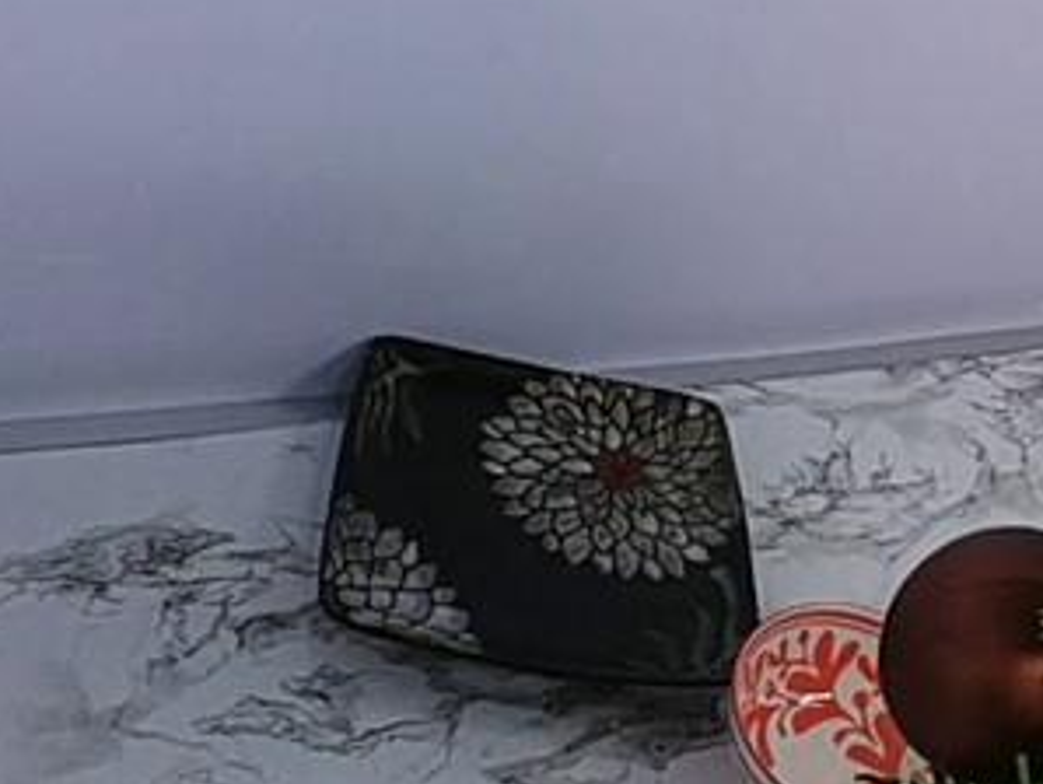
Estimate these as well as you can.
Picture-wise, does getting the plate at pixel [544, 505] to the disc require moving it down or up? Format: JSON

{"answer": "down"}

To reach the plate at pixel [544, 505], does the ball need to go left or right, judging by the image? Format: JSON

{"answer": "left"}

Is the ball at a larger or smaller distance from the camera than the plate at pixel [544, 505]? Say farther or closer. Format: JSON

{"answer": "closer"}

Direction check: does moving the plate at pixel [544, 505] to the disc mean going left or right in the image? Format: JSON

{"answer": "right"}

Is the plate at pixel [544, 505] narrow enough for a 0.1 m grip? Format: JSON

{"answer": false}

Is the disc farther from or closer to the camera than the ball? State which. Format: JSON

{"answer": "farther"}

